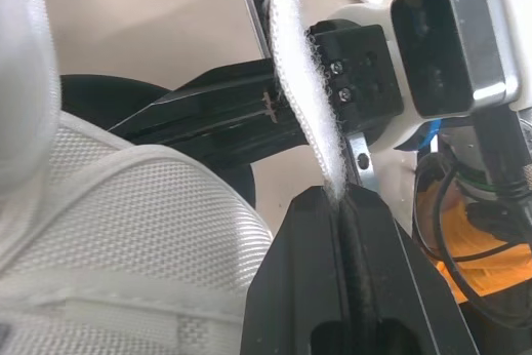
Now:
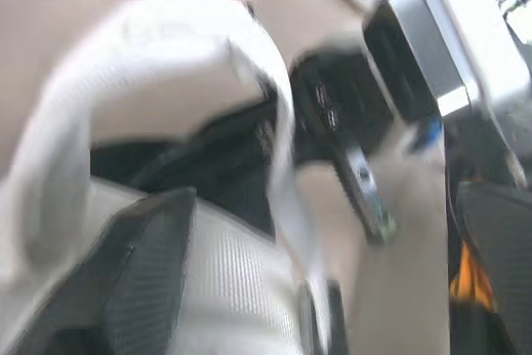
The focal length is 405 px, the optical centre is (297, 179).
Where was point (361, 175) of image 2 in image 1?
[359, 160]
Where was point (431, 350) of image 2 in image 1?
hidden
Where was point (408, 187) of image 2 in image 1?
[381, 184]
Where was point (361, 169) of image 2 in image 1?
[360, 154]
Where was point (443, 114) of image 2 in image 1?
[476, 101]
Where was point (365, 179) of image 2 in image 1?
[363, 163]
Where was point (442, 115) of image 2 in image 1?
[475, 102]
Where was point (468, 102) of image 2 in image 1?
[504, 92]
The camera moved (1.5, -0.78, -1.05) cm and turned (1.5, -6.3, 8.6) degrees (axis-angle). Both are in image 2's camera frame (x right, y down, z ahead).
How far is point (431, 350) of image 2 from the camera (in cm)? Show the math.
Match in image 1: hidden, so can't triangulate
Depth by eye ≈ 26.9 cm
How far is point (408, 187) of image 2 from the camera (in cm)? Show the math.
Match in image 1: (381, 184)
Lens distortion: small
Without the rotation = (381, 184) rotated by (-1.5, 6.3, -8.6) degrees = (429, 178)
Parallax in x = 429 − 408 = 21 px
Pixels from centre = 429 − 297 = 132 px
Depth = (focal length × move right − pixels from centre × move ahead) / parallax = (405 × 1.5 − 132 × (-1.05)) / 21 = (607.5 − (-138.6)) / 21 = 746.1 / 21 = 35.5 cm
